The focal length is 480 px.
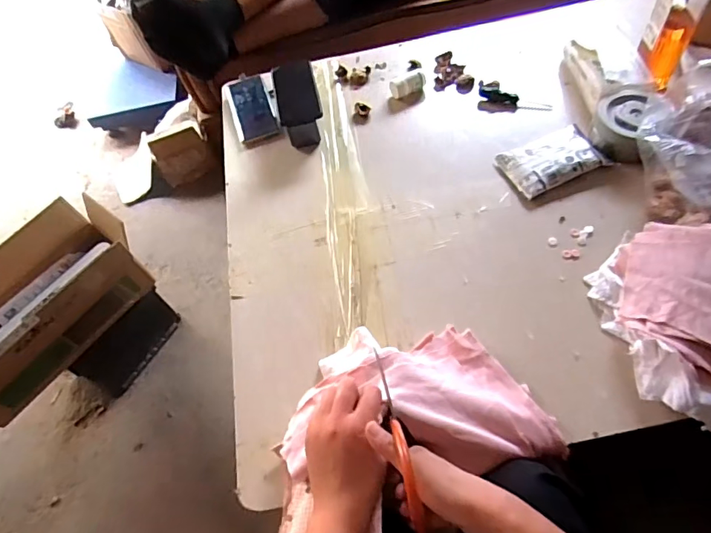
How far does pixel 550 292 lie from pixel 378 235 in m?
0.247

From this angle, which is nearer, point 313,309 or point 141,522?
point 313,309

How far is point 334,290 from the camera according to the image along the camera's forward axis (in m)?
0.667

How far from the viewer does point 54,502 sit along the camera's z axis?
1.008 m

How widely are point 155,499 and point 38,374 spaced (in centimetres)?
33.9

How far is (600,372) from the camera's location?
1.851 ft

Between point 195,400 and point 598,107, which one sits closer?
point 598,107

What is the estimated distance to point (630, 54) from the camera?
783mm

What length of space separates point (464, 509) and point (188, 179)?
1.254 meters

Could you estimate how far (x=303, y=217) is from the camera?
2.433 feet

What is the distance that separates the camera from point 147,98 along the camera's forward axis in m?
1.440

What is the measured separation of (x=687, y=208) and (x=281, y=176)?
582 millimetres

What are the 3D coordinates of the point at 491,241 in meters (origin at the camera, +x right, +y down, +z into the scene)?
(0.192, -0.035, 0.680)

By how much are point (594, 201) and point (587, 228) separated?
54 mm

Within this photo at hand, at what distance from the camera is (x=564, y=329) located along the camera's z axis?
0.602 metres

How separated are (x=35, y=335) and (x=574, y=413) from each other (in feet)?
2.866

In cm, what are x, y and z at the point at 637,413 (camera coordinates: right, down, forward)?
(31.2, 16.2, 53.4)

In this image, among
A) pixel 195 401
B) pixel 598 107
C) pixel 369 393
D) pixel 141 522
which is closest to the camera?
pixel 369 393

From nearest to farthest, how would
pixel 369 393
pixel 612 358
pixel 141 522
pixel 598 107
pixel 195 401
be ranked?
pixel 369 393 < pixel 612 358 < pixel 598 107 < pixel 141 522 < pixel 195 401

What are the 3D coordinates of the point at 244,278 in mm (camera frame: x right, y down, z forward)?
(-161, 17, 699)

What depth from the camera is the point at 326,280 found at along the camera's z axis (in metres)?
0.678

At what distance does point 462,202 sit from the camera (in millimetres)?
723

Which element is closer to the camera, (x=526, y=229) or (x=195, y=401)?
(x=526, y=229)
